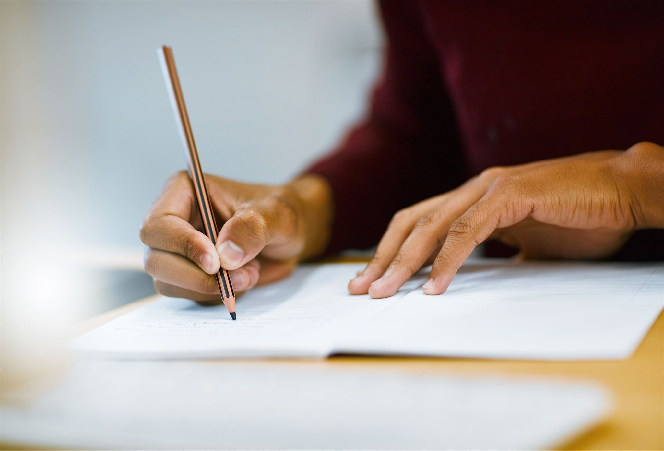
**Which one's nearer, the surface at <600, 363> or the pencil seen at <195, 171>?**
The surface at <600, 363>

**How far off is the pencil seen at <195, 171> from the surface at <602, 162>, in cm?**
25.3 cm

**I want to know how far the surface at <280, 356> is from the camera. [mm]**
354 mm

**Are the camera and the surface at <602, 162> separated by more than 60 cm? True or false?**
False

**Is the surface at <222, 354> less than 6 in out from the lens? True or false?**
False

